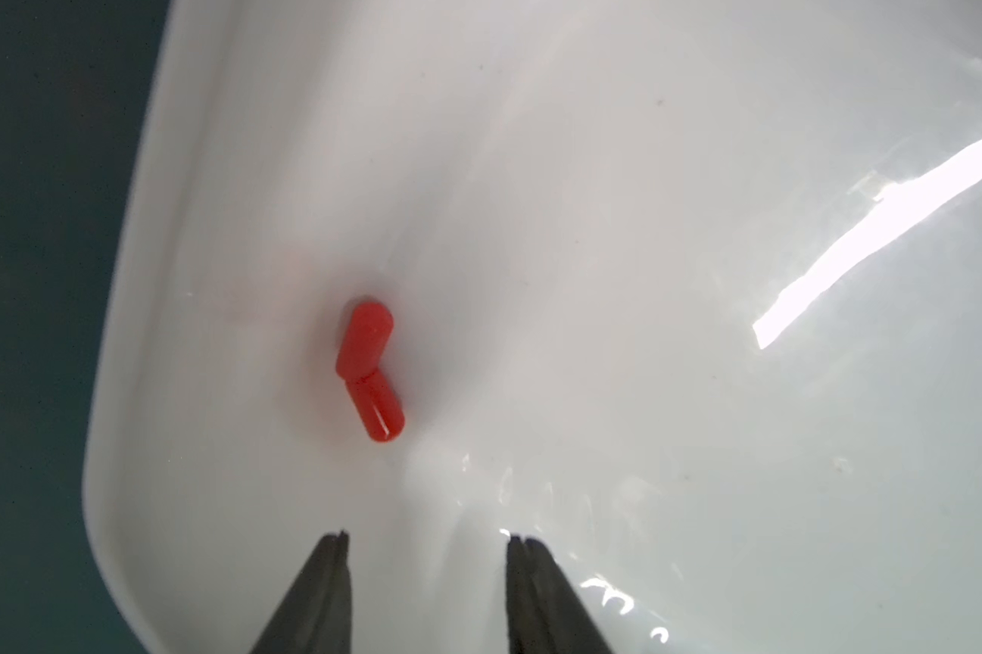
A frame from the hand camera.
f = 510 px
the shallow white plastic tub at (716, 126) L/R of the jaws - Right
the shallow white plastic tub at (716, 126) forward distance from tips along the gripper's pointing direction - 0.023 m
